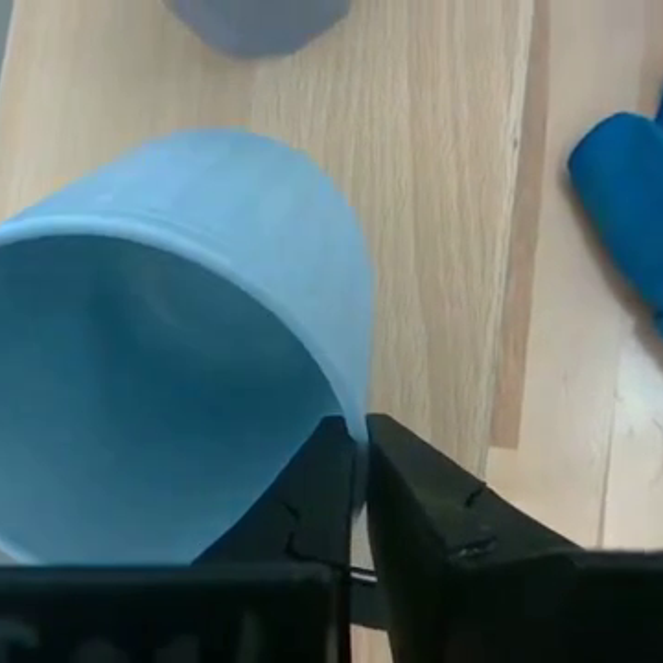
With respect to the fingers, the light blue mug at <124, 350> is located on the left.
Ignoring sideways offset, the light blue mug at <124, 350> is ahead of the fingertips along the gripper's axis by 2 in.
